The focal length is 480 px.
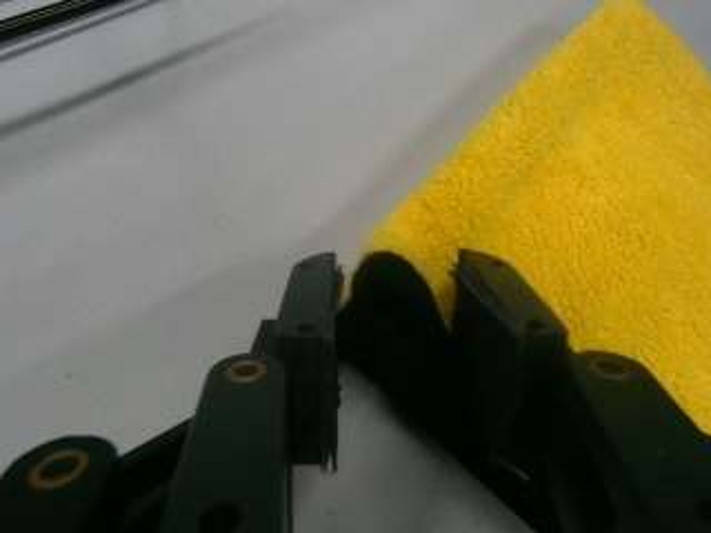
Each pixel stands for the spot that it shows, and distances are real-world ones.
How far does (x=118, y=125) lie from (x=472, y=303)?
0.10 m

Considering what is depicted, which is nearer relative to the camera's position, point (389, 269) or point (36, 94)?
point (389, 269)

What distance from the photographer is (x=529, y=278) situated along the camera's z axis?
10.1cm

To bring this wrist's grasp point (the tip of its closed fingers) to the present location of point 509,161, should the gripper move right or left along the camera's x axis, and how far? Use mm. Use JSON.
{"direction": "right", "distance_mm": 26}

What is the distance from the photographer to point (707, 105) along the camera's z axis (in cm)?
14.5

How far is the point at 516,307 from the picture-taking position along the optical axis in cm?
7.6

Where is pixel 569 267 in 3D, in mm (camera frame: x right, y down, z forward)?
(45, 0, 103)

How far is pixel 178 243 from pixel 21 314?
36 millimetres

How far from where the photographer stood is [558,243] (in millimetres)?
105

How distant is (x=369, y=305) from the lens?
3.56 inches

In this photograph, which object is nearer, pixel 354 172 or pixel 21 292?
pixel 21 292

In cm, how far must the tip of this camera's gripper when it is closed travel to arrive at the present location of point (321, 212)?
3.0

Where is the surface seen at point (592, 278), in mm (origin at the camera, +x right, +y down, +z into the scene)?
(50, 3, 103)

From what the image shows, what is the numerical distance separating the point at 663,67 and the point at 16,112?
18.0 cm

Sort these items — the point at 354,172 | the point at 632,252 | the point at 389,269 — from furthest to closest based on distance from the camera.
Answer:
the point at 354,172 → the point at 632,252 → the point at 389,269

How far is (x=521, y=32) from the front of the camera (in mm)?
172

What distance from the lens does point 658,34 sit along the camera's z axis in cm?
14.7

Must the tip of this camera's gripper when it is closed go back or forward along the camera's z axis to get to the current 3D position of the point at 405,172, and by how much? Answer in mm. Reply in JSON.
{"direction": "forward", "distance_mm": 24}

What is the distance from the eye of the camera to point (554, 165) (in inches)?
4.49

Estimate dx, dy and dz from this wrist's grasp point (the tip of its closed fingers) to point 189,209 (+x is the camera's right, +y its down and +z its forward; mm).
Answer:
(-49, -22, 5)

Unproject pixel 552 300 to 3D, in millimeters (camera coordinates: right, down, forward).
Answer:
(40, 7, 99)

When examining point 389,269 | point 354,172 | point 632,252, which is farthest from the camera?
point 354,172

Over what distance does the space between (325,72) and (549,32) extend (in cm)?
8.9

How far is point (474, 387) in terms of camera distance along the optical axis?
8.1 centimetres

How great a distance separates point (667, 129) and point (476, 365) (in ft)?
0.34

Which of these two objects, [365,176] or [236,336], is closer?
[236,336]
